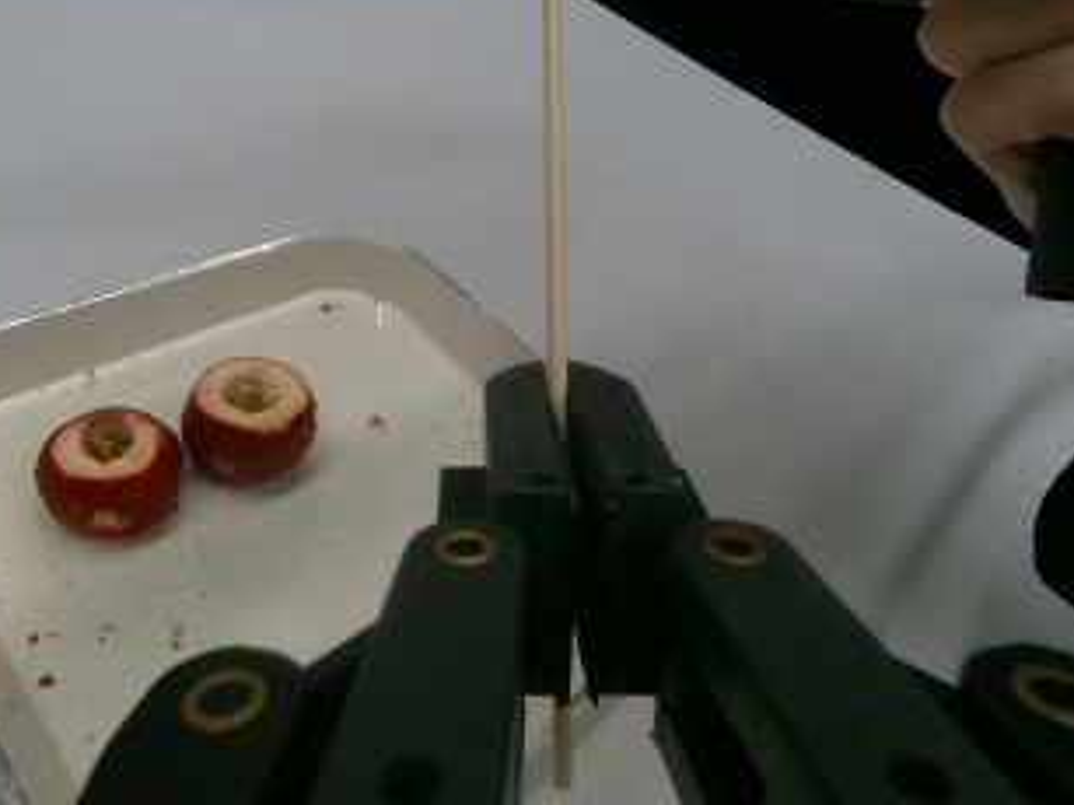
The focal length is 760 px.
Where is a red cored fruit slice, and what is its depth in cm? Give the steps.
Position in the image: (110, 467)
Edge pixels: (110, 407), (110, 537)
Span in the image = 537 - 407 = 130 px
Real span ≈ 2.8 cm
Depth = focal length × real span / span in the image = 760 × 2.8 / 130 = 16.4 cm
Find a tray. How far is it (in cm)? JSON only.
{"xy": [61, 614], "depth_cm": 15.2}
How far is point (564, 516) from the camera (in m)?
0.077
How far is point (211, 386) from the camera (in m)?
0.176
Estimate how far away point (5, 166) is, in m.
0.252
